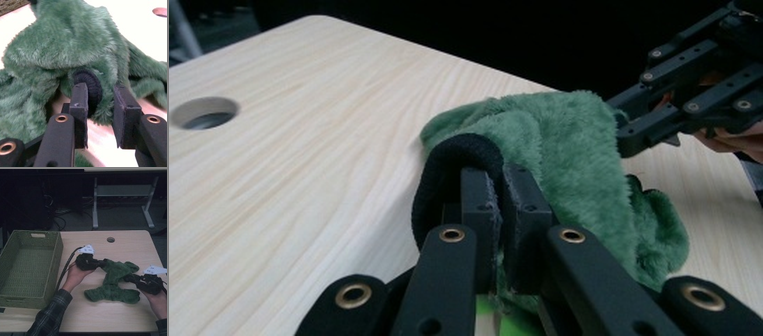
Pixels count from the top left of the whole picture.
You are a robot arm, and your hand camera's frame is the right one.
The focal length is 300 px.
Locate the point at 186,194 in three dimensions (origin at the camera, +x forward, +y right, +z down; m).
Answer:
(0.207, -0.192, 0.019)

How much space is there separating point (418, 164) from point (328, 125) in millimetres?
96

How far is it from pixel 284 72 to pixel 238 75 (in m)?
0.043

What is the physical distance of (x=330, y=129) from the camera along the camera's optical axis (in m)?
0.277

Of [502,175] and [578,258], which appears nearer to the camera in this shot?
[578,258]

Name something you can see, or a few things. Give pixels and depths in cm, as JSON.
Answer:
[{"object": "black cuff", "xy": [449, 159], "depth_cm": 11.5}]

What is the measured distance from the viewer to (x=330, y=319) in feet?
0.165

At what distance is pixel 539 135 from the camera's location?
156 mm

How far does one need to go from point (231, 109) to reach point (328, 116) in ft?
0.297

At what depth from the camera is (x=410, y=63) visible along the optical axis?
0.387 m

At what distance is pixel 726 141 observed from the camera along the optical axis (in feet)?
0.738

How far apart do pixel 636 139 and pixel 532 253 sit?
135 millimetres

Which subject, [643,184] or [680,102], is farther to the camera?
[643,184]

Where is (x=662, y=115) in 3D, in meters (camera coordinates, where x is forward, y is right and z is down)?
(0.176, 0.116, -0.030)

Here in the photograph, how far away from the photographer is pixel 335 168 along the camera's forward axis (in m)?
0.245

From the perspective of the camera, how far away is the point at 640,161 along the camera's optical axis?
32.3 centimetres

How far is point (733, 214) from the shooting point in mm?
289
